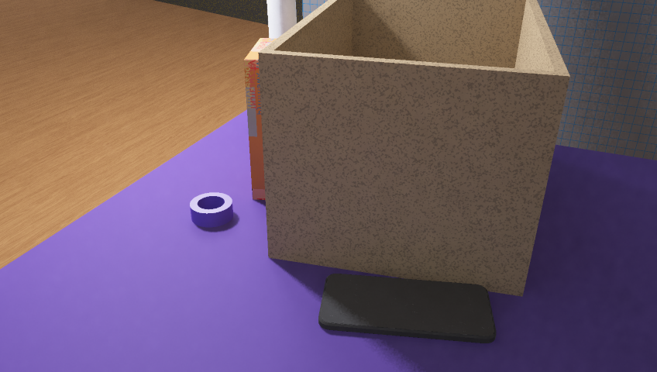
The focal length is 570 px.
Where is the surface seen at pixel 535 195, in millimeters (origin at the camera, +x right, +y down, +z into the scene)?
(183, 9, 501)

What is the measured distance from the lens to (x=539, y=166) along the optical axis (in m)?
0.488

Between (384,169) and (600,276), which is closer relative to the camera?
(384,169)

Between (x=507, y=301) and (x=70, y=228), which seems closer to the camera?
(x=507, y=301)

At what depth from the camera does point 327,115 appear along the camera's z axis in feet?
1.686

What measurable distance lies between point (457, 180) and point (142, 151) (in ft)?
6.407

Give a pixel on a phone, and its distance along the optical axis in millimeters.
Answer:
(407, 308), 524 millimeters

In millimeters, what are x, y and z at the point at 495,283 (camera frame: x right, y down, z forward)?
(162, 94, 553)

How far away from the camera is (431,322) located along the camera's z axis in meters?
0.506

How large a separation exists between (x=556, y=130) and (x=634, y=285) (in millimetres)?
211

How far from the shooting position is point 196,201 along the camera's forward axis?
0.671 meters

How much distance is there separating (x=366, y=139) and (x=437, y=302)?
0.546 ft

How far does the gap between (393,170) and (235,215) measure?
23.7cm

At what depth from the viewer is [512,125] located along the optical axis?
1.567ft

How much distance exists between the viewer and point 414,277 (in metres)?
0.573

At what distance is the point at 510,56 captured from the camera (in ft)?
2.652

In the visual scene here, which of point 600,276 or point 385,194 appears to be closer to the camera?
point 385,194

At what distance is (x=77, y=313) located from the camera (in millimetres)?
525
